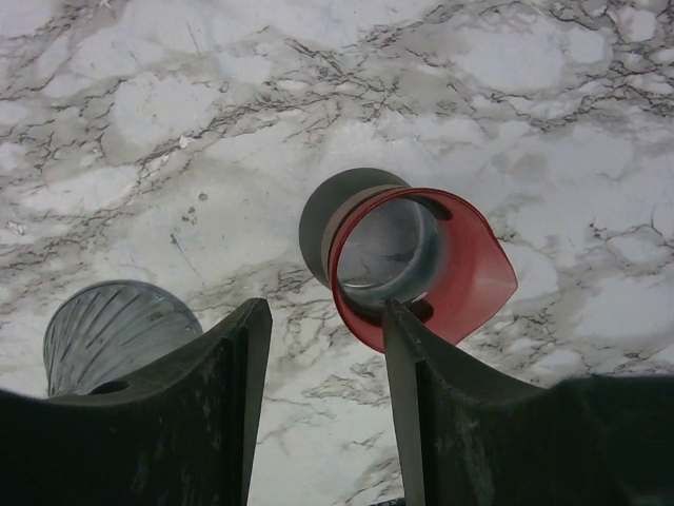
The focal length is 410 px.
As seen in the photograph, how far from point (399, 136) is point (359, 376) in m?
0.18

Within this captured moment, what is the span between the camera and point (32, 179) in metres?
0.26

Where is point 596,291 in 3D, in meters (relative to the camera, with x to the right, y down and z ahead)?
(0.209, 0.029, 0.333)

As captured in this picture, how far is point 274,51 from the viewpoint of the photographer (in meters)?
0.27

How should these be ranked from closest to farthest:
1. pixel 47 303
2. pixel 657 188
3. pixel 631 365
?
1. pixel 47 303
2. pixel 657 188
3. pixel 631 365

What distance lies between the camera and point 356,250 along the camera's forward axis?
11.79 inches

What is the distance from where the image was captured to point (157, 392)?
0.221 feet

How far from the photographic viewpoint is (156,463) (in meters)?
0.06

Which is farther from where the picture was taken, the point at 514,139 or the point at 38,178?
the point at 514,139

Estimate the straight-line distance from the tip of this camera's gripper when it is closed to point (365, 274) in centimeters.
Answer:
15.7

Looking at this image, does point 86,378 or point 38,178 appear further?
point 86,378

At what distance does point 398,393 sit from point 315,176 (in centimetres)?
20.2

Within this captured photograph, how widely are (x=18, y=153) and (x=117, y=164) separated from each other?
0.06 metres

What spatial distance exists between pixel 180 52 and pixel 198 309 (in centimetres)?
17.1

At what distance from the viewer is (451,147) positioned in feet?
0.96

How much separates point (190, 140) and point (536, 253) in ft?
0.87

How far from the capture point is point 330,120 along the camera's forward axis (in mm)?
280

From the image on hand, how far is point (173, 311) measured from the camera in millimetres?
290

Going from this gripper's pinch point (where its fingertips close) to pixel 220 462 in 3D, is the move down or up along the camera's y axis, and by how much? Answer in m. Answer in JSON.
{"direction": "down", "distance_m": 0.025}

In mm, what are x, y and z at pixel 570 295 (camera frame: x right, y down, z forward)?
(185, 32, 330)

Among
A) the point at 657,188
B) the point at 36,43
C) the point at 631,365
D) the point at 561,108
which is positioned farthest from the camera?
the point at 631,365

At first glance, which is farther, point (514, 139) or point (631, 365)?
point (631, 365)

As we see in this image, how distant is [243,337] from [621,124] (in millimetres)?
333

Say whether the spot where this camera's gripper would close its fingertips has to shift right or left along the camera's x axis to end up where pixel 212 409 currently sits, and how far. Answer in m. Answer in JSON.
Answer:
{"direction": "left", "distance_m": 0.020}

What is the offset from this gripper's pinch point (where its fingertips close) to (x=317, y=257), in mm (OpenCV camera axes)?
(-10, -18, 133)

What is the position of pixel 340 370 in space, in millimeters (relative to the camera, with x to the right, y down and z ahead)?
(0, 88, 316)

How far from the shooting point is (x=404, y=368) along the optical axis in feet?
0.31
